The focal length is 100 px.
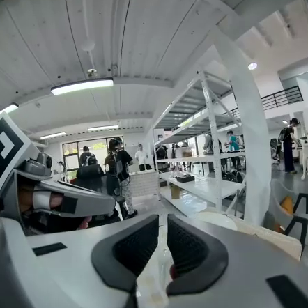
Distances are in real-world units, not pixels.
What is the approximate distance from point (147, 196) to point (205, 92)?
2671 millimetres

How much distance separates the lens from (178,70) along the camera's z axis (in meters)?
1.867

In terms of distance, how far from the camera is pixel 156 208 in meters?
1.998

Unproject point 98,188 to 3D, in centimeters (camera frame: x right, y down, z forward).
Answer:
(-67.6, 40.6, 116.5)

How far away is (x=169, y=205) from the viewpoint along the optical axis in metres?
2.034

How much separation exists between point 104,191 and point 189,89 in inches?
61.36

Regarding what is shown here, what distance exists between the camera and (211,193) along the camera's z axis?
99.8cm

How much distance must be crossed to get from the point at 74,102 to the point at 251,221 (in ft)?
13.679

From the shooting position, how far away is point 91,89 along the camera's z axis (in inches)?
82.68

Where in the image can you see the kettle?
(218, 221)

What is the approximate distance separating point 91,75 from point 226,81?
1.913 meters

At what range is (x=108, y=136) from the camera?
183.09 inches

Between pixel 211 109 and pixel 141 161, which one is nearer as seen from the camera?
pixel 211 109

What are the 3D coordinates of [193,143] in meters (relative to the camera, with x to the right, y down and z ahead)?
(2.461, -0.693, 6.214)

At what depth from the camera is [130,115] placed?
3743 mm

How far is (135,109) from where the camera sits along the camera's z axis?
3.467 metres

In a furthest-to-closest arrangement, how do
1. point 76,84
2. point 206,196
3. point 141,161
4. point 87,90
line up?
point 141,161 → point 87,90 → point 76,84 → point 206,196

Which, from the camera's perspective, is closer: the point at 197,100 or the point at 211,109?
the point at 211,109
